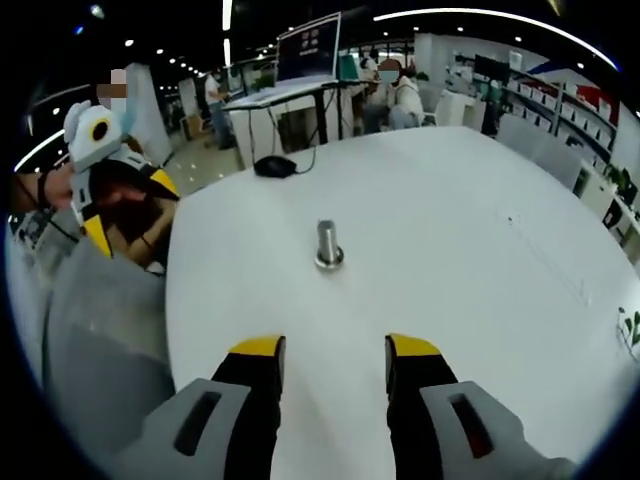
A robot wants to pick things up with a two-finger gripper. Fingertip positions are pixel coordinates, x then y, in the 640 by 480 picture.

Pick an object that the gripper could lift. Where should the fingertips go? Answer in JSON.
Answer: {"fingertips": [[301, 250], [353, 238]]}

